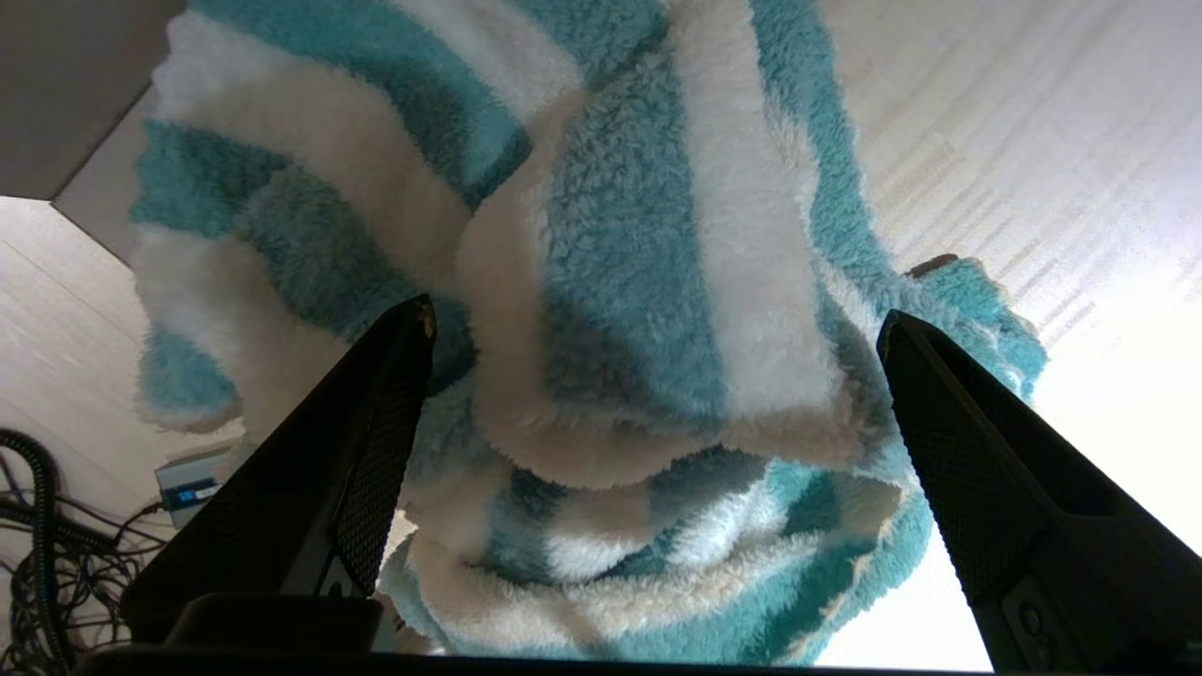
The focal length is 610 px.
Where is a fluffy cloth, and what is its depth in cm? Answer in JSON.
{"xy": [561, 162], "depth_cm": 11.7}
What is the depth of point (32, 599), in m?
0.978
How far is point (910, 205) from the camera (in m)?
0.198
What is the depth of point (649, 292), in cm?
11.0
